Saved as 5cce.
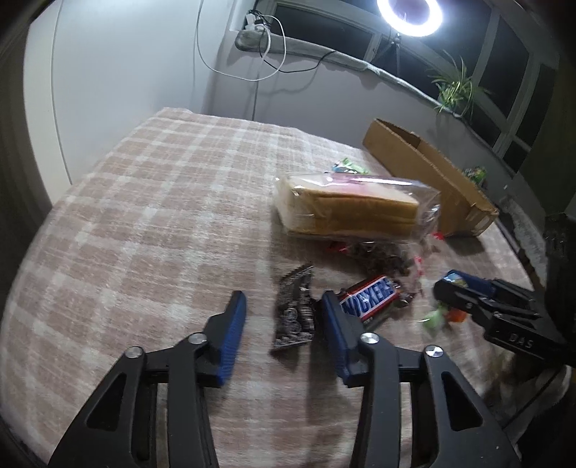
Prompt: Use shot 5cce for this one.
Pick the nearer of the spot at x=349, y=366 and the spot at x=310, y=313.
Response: the spot at x=349, y=366

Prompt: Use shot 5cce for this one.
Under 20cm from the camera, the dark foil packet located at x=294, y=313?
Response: yes

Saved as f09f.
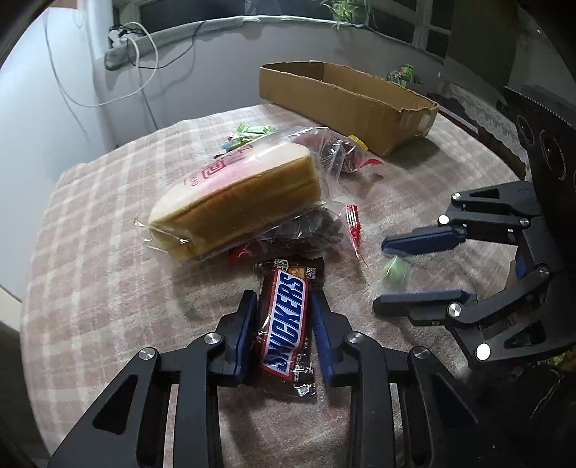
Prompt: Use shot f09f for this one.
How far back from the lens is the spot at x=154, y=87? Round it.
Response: 46cm

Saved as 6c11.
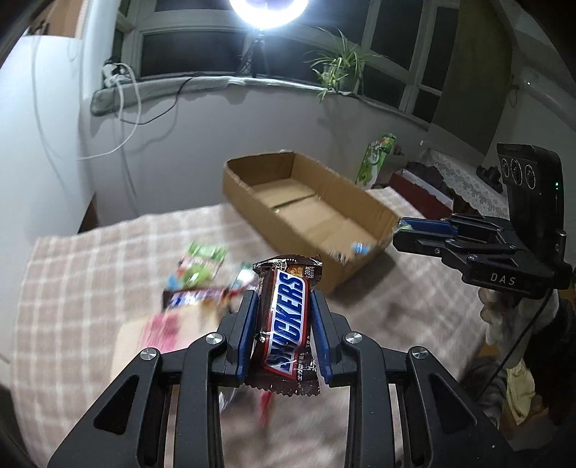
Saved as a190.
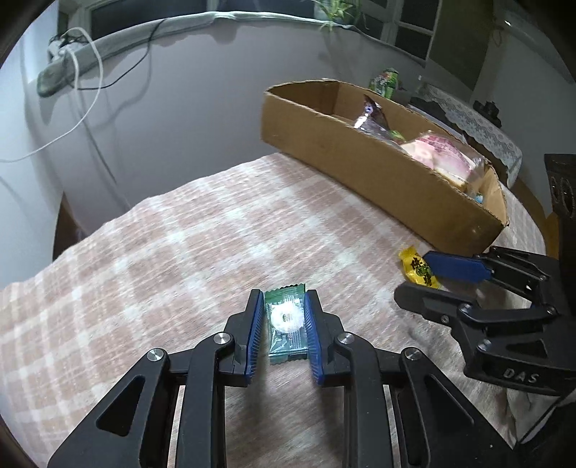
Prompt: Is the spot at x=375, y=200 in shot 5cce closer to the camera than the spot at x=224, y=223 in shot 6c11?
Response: yes

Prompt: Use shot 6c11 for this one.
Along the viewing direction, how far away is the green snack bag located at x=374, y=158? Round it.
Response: 88cm

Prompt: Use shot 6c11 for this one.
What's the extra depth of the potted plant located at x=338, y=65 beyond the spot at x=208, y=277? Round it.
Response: 32cm

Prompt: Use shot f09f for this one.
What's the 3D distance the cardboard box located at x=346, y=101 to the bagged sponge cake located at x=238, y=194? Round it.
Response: 19cm

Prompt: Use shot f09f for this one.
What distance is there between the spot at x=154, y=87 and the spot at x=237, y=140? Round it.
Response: 55cm

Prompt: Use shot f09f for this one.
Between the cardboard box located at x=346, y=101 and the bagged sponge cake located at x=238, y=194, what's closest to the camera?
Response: the bagged sponge cake

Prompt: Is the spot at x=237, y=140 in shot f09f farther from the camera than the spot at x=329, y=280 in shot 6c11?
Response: no

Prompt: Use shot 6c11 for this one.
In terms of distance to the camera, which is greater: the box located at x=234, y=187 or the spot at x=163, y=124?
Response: the spot at x=163, y=124

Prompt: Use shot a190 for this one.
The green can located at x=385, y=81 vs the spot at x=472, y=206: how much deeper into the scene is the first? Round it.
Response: 52cm

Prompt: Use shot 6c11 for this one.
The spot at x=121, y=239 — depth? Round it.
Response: 25cm

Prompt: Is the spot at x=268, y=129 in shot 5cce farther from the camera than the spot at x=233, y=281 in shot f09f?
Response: yes

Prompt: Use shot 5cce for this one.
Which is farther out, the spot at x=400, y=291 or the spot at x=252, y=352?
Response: the spot at x=400, y=291

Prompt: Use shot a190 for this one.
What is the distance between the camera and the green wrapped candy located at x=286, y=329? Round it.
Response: 11cm

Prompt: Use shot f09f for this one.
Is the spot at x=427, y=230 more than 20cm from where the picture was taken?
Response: no

